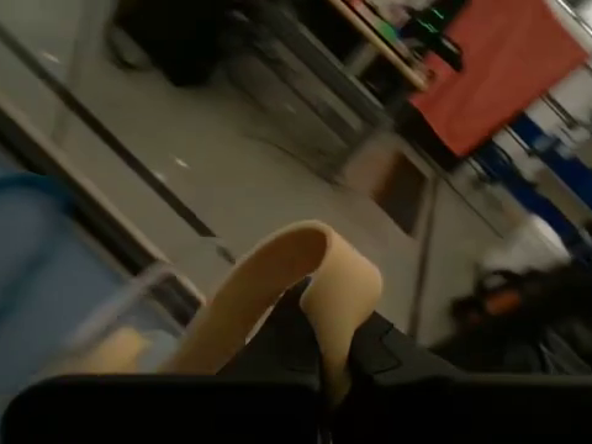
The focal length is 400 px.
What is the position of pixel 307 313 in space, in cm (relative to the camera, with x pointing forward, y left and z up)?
(8.0, -0.2, -1.8)

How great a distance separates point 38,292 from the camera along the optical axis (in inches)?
10.69

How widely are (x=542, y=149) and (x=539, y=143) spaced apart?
75 millimetres

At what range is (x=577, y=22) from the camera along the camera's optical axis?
386.6 cm

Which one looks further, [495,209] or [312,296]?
[495,209]

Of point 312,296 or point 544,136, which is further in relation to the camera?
point 544,136

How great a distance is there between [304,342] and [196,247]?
158.1 cm

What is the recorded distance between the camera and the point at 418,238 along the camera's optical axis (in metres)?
3.08

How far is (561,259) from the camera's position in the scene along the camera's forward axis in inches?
117.60

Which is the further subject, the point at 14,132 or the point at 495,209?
the point at 495,209

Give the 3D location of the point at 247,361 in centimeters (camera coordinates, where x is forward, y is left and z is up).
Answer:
(6.1, 0.8, -2.1)

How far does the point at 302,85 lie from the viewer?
277.8 centimetres

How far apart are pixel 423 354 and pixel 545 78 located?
488.6cm

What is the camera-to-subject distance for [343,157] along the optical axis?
9.050ft

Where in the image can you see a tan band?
(275,296)

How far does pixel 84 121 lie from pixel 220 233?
721 millimetres

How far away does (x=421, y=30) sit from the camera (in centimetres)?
261.6

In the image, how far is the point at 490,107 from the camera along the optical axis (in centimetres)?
426.6
